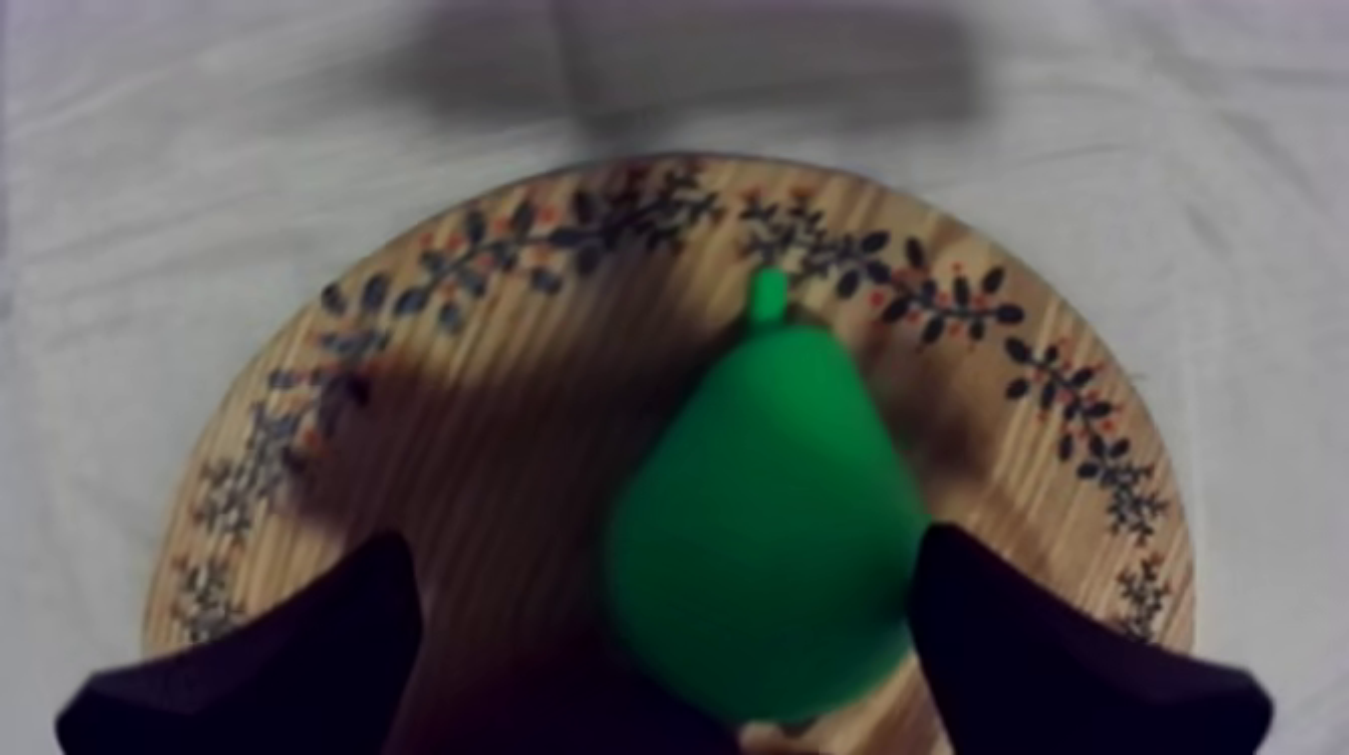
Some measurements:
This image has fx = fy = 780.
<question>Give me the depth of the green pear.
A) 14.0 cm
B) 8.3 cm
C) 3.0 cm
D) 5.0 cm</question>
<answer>A) 14.0 cm</answer>
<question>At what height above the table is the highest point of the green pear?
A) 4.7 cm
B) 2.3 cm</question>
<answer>A) 4.7 cm</answer>
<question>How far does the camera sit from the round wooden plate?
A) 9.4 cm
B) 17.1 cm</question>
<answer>B) 17.1 cm</answer>
